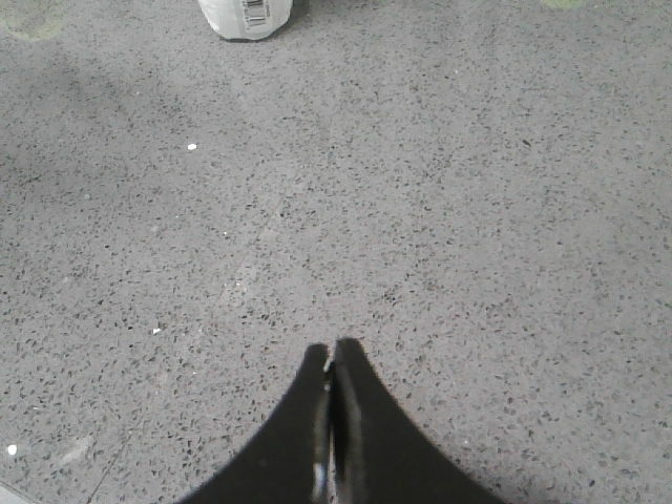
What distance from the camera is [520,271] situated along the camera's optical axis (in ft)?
0.858

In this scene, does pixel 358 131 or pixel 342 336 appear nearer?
pixel 342 336

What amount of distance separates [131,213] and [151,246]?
31 millimetres

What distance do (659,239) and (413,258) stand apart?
0.124m

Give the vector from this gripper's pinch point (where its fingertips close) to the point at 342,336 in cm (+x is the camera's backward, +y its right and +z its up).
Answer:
(-13.5, 0.2, -1.5)

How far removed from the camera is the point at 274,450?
73mm

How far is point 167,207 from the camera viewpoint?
315mm

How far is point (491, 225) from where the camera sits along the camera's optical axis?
0.280m

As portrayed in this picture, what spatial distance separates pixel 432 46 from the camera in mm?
380

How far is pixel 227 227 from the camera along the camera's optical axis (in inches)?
11.82

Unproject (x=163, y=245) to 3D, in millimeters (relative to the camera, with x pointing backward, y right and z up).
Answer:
(-297, -97, -3)

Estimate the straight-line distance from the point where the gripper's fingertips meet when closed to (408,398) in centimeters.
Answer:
12.4

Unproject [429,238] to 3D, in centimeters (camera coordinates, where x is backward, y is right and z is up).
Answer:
(-27.9, 5.3, 0.1)

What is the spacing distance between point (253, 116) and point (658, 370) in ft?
0.901

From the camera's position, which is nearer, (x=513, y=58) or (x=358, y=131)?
(x=358, y=131)

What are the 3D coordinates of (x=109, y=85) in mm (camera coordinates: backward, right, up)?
(-395, -169, 117)

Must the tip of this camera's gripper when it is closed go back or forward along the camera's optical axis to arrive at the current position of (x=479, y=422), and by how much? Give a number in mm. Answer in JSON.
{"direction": "forward", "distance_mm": 104}

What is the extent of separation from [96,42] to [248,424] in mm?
356

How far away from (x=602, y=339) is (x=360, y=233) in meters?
0.128

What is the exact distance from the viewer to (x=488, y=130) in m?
0.323

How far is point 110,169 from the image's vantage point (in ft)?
1.116

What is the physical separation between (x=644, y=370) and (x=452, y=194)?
12.7 cm

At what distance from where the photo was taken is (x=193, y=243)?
29.6cm

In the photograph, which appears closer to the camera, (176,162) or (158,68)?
(176,162)

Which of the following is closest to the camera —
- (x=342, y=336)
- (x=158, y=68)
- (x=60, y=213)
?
(x=342, y=336)

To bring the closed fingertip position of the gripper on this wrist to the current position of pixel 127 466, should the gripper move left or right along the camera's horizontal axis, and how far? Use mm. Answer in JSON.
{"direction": "left", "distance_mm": 92}

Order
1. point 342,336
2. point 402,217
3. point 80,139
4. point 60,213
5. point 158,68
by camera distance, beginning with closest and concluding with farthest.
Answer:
point 342,336
point 402,217
point 60,213
point 80,139
point 158,68
